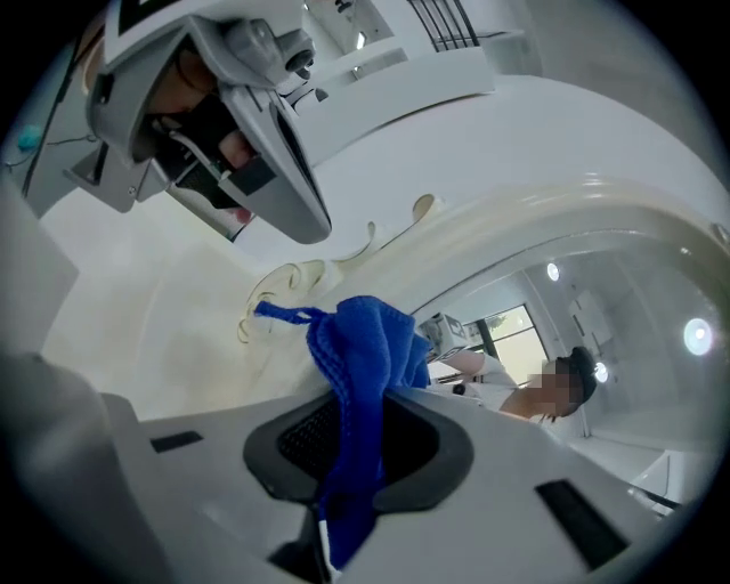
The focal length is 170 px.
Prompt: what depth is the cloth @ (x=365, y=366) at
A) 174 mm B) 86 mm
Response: B

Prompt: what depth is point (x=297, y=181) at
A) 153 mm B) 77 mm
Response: B

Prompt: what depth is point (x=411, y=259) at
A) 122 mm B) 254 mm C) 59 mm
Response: A

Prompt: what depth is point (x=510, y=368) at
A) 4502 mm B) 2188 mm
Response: A

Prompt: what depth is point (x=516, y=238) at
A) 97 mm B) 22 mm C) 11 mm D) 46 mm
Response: A

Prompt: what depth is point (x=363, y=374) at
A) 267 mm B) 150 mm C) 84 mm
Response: C

